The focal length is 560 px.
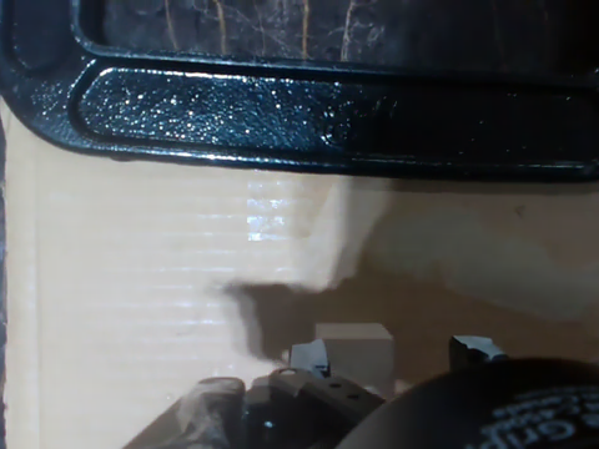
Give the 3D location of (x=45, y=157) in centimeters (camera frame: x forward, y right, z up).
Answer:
(24.9, -11.2, 2.9)

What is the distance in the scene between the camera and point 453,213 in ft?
0.837

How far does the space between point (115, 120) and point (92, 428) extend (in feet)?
0.447

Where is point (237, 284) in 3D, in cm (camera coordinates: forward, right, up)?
(25.2, -2.8, -2.7)

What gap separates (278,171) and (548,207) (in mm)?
122

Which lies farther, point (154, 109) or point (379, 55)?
point (379, 55)

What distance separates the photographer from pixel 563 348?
259 millimetres

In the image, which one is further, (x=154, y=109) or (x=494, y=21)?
(x=494, y=21)

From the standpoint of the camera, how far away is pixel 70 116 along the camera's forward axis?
0.235 meters

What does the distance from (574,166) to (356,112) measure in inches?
3.83

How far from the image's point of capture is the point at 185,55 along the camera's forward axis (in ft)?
0.770

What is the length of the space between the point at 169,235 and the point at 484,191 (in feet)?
0.468

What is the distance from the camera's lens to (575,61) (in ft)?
0.855

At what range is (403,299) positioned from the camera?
0.255m

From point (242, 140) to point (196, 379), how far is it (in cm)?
10.8

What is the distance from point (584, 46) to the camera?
10.22 inches

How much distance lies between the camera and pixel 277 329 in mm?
253

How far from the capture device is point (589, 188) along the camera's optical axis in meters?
0.257

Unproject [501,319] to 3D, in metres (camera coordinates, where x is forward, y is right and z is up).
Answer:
(0.257, 0.091, -0.043)

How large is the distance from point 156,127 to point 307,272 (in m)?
0.091
